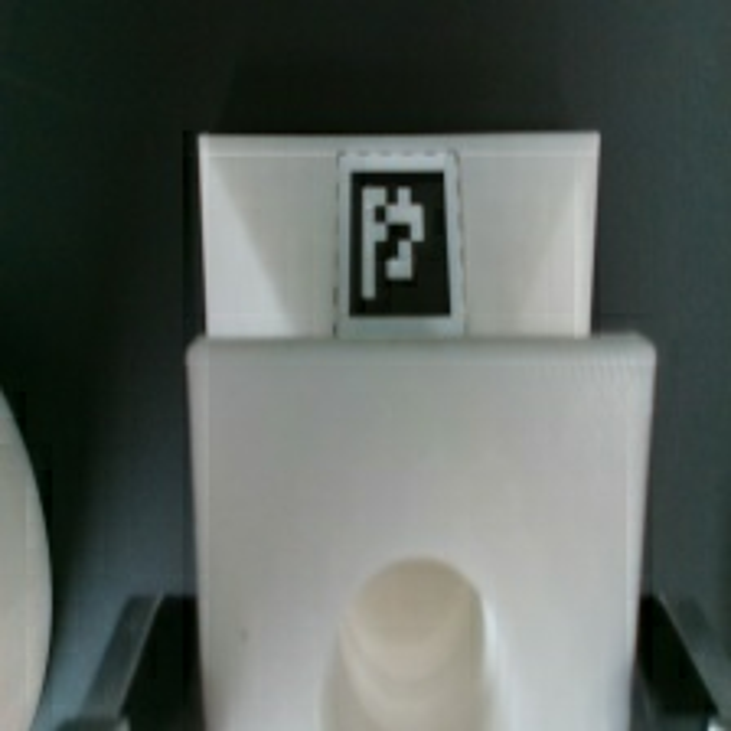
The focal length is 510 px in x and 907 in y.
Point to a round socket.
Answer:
[425,637]

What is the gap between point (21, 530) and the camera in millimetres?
123

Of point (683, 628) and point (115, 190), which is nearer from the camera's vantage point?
point (683, 628)

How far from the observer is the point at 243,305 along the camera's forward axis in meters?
0.096

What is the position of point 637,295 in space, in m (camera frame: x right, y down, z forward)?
(0.065, -0.009, 0.125)

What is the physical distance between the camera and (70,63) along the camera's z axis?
0.388ft

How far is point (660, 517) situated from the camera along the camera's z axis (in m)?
0.132

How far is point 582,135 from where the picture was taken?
0.391ft

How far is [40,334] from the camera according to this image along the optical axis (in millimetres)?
126

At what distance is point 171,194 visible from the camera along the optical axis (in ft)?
0.400

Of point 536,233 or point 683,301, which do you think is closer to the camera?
point 536,233

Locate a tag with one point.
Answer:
(399, 239)

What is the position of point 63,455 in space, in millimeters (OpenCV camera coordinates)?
(-77, 13, 129)

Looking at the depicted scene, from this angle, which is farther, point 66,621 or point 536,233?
point 66,621

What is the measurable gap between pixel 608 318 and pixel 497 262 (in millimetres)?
49

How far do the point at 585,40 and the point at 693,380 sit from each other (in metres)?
0.054

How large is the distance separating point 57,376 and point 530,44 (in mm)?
122

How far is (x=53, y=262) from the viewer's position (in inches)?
4.87
